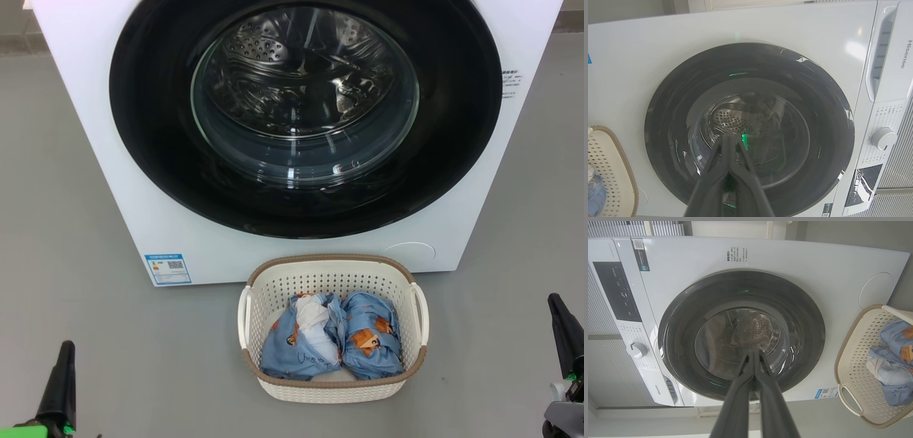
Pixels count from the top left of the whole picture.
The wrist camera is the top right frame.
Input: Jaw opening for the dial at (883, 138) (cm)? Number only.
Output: 5.7
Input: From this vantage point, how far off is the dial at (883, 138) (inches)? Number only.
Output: 18.8
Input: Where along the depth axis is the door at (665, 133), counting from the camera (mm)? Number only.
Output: 454
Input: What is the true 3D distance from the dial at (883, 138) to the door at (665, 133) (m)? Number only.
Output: 0.516
